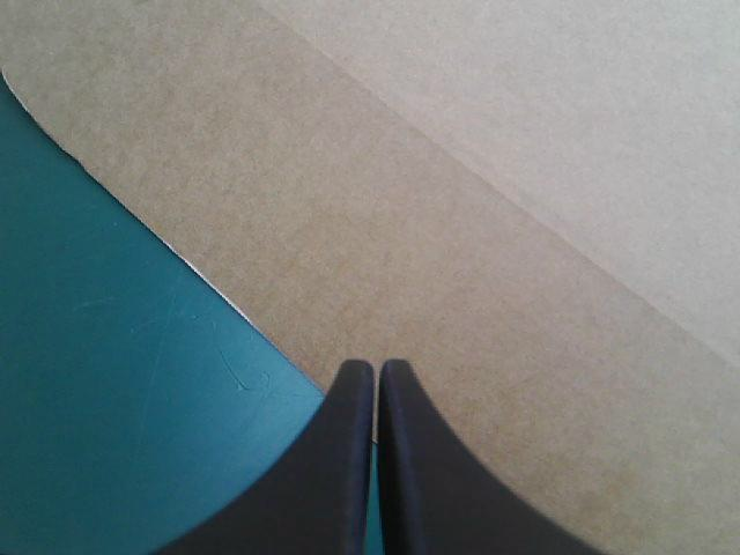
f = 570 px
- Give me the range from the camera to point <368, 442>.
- around 9.1 cm
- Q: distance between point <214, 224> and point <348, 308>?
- around 6.5 cm
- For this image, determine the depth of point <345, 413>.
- around 9.4 cm
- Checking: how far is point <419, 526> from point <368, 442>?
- around 2.7 cm
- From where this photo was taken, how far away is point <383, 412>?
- around 10.0 cm
